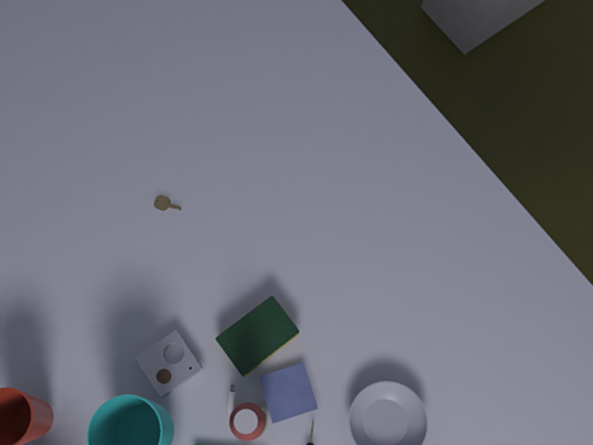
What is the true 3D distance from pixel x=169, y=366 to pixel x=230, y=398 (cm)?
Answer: 10
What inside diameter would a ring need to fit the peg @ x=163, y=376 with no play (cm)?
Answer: 2
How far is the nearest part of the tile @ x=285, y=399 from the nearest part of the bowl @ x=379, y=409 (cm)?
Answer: 5
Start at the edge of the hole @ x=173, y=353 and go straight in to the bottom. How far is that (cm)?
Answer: 1
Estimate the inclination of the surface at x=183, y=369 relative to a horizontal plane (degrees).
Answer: 1
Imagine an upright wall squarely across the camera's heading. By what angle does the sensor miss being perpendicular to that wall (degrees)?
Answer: 18
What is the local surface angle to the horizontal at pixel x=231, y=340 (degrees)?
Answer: 0
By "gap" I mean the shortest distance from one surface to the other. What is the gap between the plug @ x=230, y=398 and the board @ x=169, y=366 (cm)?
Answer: 5
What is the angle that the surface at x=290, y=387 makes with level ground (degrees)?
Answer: 0
